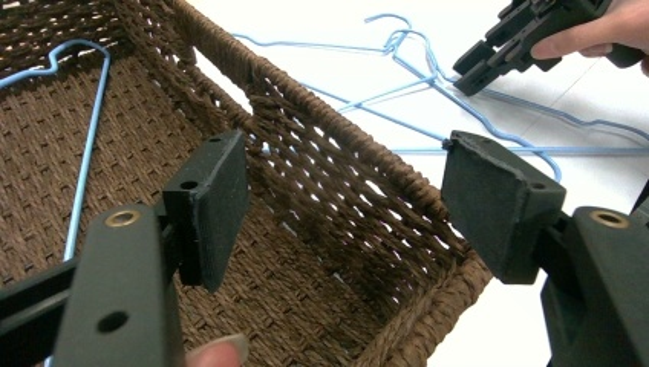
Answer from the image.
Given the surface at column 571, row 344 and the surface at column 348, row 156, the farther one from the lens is the surface at column 348, row 156.
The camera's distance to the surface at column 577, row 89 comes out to 38.3 cm.
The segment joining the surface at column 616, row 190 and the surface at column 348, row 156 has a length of 29.1 cm.
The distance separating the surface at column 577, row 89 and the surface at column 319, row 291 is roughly 38.6 cm.
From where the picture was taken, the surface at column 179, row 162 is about 26.5 cm away.
